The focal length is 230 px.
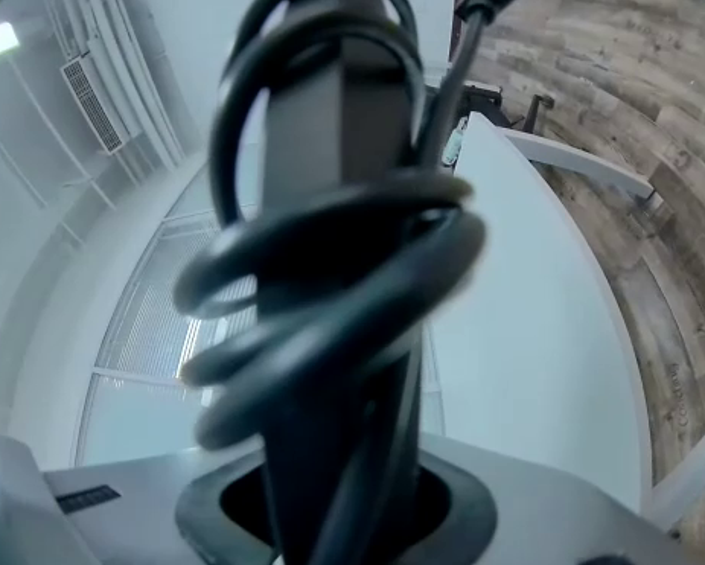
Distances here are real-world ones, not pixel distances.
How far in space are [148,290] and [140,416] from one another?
0.681 meters

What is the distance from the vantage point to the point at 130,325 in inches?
34.34

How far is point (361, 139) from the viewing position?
0.291ft

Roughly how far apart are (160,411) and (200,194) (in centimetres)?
146.4

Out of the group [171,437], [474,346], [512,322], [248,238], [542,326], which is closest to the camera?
[248,238]

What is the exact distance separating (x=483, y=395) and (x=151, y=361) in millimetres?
1209

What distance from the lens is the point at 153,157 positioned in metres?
1.769

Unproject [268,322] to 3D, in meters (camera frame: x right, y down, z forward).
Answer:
(-0.034, 0.015, 0.087)

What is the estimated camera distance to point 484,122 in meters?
0.380

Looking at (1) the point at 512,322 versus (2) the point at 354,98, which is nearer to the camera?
(2) the point at 354,98

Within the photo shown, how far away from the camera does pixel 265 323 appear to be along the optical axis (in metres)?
0.088

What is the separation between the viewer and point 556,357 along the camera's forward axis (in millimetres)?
243

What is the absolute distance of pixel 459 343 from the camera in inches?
21.48

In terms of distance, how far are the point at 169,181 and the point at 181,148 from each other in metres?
0.743

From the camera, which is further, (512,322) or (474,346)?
(474,346)

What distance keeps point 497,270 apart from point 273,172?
0.424 meters

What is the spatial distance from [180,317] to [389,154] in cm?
115.2

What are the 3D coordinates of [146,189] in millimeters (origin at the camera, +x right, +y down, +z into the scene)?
(-1837, -898, 1604)

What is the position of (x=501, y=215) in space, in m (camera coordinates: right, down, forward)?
(0.262, -0.123, 0.365)

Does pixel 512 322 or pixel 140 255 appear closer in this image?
pixel 512 322

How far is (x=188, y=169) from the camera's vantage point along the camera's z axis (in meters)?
1.696

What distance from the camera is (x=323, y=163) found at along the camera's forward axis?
0.088 metres

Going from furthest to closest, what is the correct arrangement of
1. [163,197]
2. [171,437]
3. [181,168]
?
1. [181,168]
2. [163,197]
3. [171,437]
